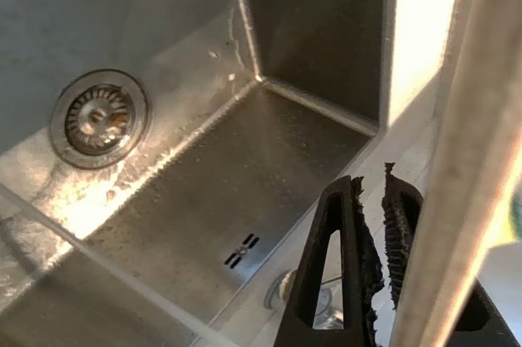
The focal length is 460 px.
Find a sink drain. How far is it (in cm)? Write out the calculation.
Position in the image: (98, 122)
Opposite edges: (99, 70), (99, 167)
Size in the image = 167 - 70 = 97 px
Physical size ~ 11.0 cm
Distance = focal length * physical size / size in the image = 460 * 11.0 / 97 = 52.2 cm
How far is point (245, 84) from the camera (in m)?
0.651
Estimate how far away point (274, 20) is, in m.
0.580
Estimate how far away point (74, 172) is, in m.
0.495
